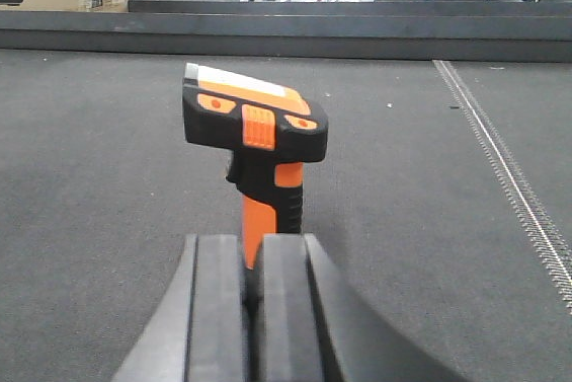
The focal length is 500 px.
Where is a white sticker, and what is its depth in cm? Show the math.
Location: (209, 74)
Opposite edges: (198, 73), (284, 89)
Apparent span = √((284 - 198)² + (89 - 73)²) = 87 px
Physical span ≈ 6.1 cm
Distance from the camera = focal length · physical span / apparent span = 500 · 6.1 / 87 = 35.1 cm
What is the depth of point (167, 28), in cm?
95.7
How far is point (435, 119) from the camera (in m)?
0.691
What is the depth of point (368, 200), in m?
0.521
